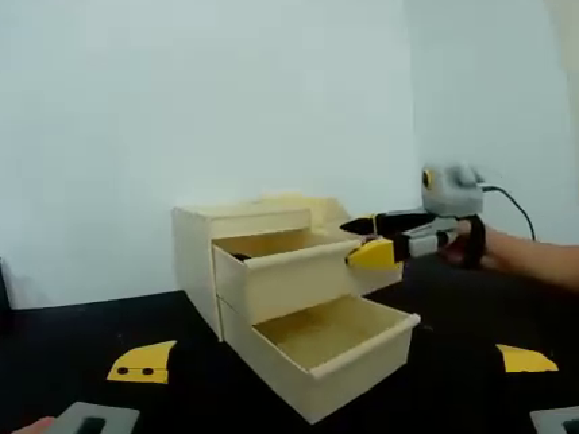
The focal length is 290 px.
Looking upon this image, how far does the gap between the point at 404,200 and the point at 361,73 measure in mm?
399

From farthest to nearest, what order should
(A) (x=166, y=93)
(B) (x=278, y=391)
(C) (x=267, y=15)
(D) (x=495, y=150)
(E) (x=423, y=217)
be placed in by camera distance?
(D) (x=495, y=150)
(C) (x=267, y=15)
(A) (x=166, y=93)
(E) (x=423, y=217)
(B) (x=278, y=391)

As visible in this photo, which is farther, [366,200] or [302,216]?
[366,200]

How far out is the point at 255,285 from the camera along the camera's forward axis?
232 millimetres

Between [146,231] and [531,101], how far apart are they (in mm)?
944

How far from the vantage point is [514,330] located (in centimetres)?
25.2

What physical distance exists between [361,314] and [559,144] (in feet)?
2.287

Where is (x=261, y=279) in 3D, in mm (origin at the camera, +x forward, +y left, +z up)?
(234, 24, -52)

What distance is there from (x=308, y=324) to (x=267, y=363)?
0.431 ft

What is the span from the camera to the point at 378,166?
737 mm

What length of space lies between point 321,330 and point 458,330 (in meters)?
0.171

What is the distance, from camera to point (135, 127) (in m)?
0.412

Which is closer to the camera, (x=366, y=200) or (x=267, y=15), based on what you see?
(x=267, y=15)

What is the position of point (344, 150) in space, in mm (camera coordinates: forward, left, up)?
(665, -130, 161)

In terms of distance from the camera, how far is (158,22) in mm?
394

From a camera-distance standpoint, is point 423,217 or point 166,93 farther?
point 166,93

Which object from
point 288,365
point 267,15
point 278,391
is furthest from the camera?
point 267,15

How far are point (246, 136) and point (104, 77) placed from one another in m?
0.296

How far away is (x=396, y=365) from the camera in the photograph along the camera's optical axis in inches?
9.11

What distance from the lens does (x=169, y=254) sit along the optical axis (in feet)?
1.528

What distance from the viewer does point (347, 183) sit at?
681 millimetres

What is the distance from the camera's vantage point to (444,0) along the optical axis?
2.137ft

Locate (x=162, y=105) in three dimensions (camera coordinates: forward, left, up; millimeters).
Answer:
(432, 223, 188)
